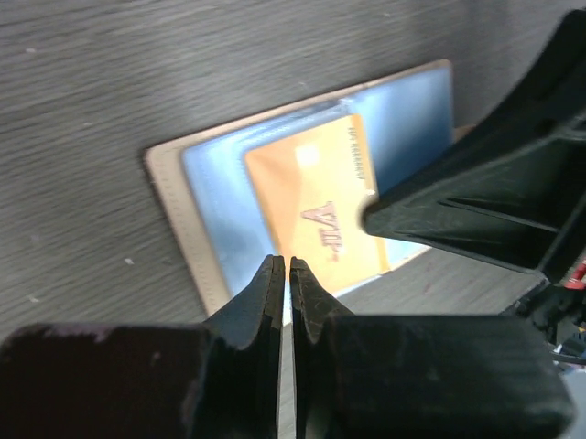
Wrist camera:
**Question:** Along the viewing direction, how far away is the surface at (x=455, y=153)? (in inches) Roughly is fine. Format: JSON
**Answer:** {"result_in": 6}

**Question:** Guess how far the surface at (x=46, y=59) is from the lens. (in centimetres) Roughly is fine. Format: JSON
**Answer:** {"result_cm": 11}

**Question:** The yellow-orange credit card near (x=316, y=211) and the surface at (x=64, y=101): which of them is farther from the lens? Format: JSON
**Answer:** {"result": "yellow-orange credit card near (x=316, y=211)"}

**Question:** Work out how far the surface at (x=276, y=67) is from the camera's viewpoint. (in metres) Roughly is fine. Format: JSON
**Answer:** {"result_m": 0.15}

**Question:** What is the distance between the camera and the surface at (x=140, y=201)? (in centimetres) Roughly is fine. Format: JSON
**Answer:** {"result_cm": 14}

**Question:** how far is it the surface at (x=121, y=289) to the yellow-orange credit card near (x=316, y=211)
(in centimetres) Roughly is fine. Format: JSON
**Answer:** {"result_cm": 9}

